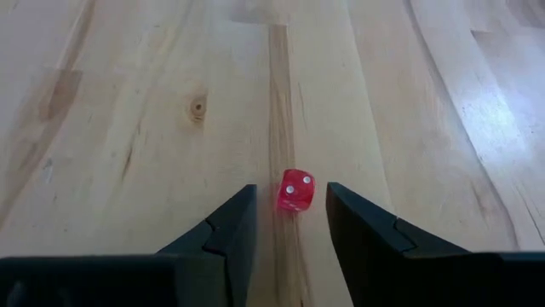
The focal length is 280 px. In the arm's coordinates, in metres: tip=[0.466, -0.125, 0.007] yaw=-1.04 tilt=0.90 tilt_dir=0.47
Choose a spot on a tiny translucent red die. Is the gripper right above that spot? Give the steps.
Tiny translucent red die: at (295, 190)
Going straight down, the gripper lands at: (296, 201)
Error right in the image ≈ -0.001 m
Error up in the image ≈ 0.004 m
Image right, in the arm's axes = (cos(yaw), sin(yaw)) = (cos(-1.04), sin(-1.04)) = (0.506, -0.862)
Image up, in the arm's axes = (-sin(yaw), cos(yaw)) = (0.862, 0.506)
Move = error right × image right + error up × image up = -0.001 × (0.506, -0.862) + 0.004 × (0.862, 0.506) = (0.003, 0.003) m
Target = tip + move = (0.466, -0.125) + (0.003, 0.003) = (0.469, -0.122) m
Length of the move = √(0.003² + 0.003²) = 0.004 m
Lined up (within 0.02 m)? 0.004 < 0.02, so yes
